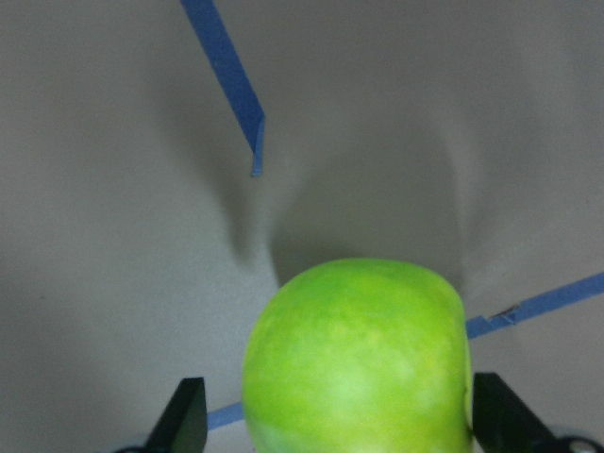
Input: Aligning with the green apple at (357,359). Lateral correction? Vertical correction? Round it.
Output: Right by 0 inches, up by 1 inch.
